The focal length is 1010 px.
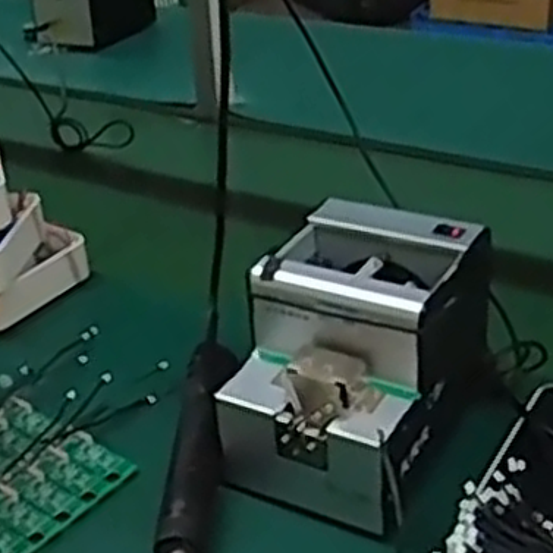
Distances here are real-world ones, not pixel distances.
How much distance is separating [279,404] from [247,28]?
928mm

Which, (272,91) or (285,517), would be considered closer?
(285,517)

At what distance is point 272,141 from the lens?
4.280ft

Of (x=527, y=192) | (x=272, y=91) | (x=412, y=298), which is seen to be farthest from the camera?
(x=272, y=91)

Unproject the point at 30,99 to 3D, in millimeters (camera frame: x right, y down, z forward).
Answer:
(-323, -232, 1312)

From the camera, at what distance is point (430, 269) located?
0.70 metres

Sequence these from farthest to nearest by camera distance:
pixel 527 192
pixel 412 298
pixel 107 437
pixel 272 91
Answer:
1. pixel 272 91
2. pixel 527 192
3. pixel 107 437
4. pixel 412 298

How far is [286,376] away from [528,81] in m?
0.87

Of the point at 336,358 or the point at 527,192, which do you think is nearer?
the point at 336,358

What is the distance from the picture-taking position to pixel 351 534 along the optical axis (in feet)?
2.15

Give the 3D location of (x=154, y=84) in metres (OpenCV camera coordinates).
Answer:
(-0.196, -0.308, 1.619)

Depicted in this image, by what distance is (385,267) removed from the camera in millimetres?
712

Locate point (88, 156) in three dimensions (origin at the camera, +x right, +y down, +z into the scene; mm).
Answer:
(-245, -157, 1310)

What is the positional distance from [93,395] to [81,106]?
0.80 metres

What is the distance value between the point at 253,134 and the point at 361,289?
72.4cm

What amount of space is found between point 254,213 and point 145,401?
0.41m

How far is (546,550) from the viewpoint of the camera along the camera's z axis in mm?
577

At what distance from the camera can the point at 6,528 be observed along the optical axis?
2.214 feet

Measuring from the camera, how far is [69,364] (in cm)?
84.2

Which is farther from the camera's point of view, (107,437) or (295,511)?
(107,437)

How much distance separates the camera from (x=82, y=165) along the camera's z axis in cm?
131.4

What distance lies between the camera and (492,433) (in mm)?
707

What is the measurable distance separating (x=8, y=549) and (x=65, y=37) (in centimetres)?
116.1
